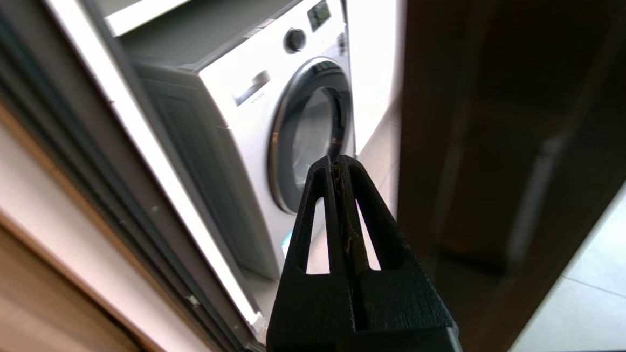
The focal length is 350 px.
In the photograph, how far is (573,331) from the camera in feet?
3.360

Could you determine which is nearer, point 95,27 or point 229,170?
point 95,27

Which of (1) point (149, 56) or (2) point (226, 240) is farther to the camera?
(2) point (226, 240)

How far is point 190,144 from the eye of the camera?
2.921 ft

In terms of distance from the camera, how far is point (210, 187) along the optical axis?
992 millimetres

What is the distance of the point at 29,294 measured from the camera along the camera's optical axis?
0.748m

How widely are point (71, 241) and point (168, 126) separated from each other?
1.328 feet

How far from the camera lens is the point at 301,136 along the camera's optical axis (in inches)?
41.18

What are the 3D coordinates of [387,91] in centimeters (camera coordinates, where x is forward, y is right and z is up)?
(173.0, 36.6, 41.9)

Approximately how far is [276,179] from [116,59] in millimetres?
490

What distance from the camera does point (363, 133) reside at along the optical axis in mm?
1584

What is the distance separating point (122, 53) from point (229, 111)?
0.257 m

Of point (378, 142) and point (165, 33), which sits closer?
point (165, 33)

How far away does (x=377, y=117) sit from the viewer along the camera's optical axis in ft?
5.589

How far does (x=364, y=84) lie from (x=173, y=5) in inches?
33.03

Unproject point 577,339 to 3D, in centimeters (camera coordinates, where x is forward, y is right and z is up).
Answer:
(100.9, 76.4, -47.4)

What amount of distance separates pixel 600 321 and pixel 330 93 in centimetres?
106.2

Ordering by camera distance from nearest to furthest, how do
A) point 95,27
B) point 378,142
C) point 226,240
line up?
1. point 95,27
2. point 226,240
3. point 378,142

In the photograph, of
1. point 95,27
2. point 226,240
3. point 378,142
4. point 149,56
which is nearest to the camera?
point 95,27

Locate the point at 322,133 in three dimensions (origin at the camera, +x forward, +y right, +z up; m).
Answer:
(1.169, 0.029, 0.143)

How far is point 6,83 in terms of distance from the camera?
41.4cm

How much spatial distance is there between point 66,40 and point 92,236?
0.319 meters

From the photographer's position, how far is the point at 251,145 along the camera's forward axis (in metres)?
0.841
